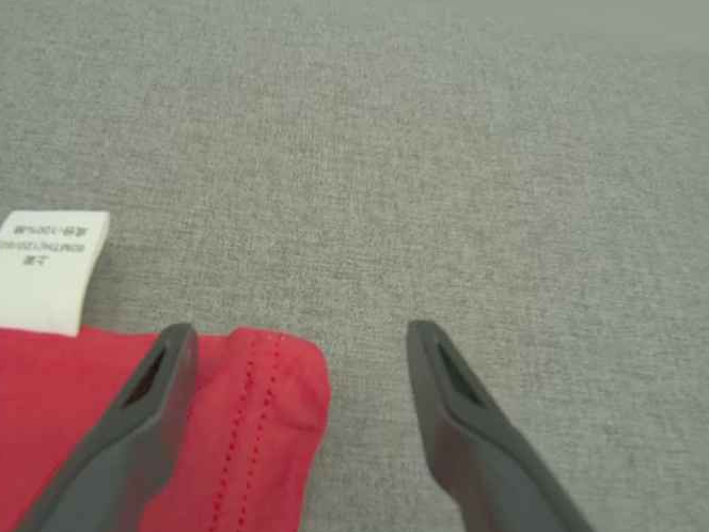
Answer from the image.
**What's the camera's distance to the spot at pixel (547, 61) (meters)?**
It's about 0.241 meters away.

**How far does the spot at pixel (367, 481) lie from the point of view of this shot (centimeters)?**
It's about 11.8 centimeters away.

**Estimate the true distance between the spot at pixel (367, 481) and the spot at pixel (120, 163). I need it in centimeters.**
The distance is about 11.4 centimeters.

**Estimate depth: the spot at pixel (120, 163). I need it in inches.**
6.0 inches, roughly.

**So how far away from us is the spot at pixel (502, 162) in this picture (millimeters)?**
192 millimeters.

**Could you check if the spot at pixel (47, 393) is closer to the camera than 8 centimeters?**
No.

